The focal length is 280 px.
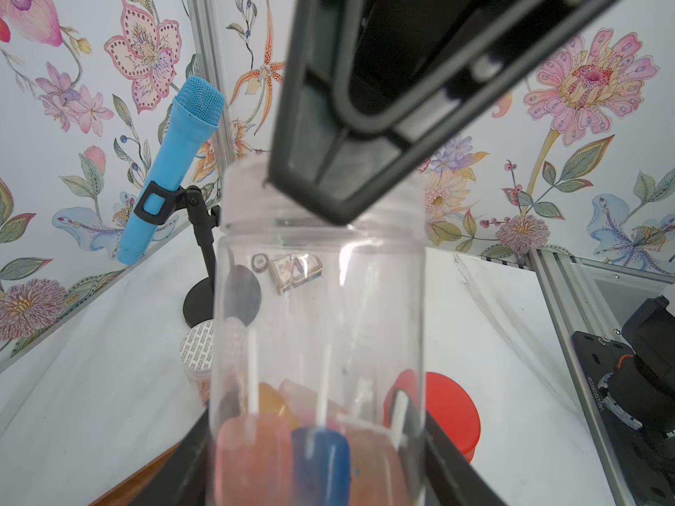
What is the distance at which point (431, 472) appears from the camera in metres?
0.072

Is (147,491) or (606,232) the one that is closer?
(147,491)

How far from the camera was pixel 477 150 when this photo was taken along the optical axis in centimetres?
56.5

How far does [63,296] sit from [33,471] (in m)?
0.251

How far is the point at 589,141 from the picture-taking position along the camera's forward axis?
51.2cm

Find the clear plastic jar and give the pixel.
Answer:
(318,306)

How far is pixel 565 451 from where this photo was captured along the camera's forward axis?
0.340 meters

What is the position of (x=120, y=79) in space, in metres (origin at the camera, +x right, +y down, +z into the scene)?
(-0.367, -0.274, 0.444)

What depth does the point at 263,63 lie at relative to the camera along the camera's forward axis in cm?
58.6

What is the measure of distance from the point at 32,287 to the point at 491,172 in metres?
0.797

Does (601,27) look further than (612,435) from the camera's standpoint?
Yes

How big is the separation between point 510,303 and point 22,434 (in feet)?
2.232

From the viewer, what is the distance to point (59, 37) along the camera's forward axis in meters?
0.353

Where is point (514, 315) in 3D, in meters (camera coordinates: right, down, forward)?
(0.284, 0.094, 0.486)

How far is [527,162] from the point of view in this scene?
553 millimetres

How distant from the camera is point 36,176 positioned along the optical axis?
1.177 feet

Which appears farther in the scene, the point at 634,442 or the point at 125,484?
the point at 634,442

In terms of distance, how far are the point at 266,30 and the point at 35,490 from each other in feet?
2.352
